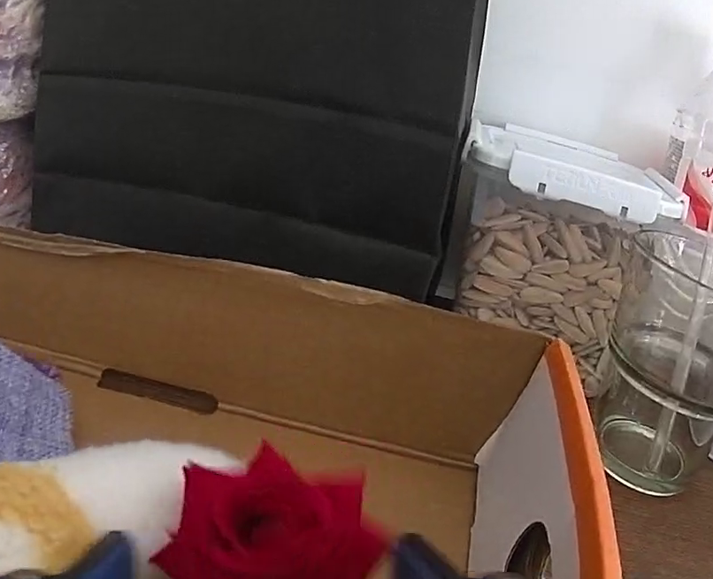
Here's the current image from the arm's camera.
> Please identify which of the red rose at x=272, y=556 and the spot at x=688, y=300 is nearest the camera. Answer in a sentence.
That's the red rose at x=272, y=556.
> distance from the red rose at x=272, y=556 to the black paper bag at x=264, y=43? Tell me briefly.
27.9 cm or so.
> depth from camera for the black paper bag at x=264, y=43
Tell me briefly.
Approximately 33.1 cm.
